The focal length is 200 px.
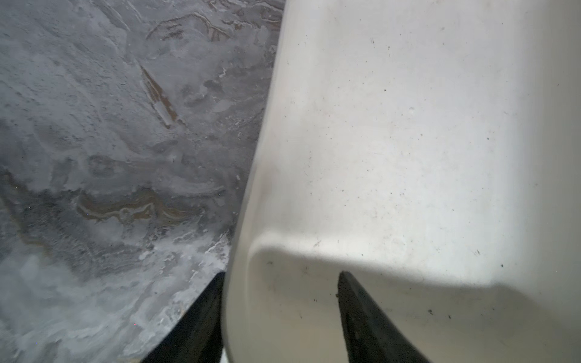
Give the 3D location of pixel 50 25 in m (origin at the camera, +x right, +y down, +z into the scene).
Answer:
(-0.187, -0.108, 0.160)

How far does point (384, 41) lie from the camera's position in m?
0.177

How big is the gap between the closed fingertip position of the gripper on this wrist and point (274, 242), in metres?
0.068

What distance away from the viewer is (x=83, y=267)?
0.145 m

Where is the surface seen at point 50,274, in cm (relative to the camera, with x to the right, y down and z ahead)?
(-16.6, 6.8, 14.3)

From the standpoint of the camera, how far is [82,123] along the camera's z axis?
0.508ft

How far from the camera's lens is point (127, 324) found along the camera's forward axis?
0.145m

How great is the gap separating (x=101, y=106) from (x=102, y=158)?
3.8 cm

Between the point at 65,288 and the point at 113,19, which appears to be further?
the point at 113,19

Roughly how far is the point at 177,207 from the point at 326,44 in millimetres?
176

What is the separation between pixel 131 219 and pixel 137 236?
0.042 feet

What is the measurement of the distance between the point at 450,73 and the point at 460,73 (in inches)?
0.41

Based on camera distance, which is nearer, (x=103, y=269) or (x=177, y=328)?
(x=177, y=328)

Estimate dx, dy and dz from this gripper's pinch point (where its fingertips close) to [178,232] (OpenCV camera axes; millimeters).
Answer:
(-80, -8, 60)

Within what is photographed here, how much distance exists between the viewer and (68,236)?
0.480ft

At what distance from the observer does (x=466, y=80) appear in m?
0.180

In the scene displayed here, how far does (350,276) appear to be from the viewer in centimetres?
9.2

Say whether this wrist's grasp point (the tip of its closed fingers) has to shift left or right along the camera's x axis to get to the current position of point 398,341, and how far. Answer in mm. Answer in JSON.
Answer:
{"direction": "right", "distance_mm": 34}

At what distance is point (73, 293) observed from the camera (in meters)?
0.143

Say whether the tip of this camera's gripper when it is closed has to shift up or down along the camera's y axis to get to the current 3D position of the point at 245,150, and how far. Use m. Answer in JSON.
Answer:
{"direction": "up", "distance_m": 0.067}

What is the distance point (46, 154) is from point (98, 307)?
112mm

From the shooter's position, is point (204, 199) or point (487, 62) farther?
point (487, 62)

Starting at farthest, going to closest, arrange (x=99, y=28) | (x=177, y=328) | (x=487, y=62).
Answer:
(x=487, y=62)
(x=99, y=28)
(x=177, y=328)

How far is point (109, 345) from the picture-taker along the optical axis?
0.142 meters

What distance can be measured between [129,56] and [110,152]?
75 mm

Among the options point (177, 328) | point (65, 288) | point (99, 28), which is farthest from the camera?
point (99, 28)

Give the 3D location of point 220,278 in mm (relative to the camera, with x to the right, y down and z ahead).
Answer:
(-29, 45, 91)
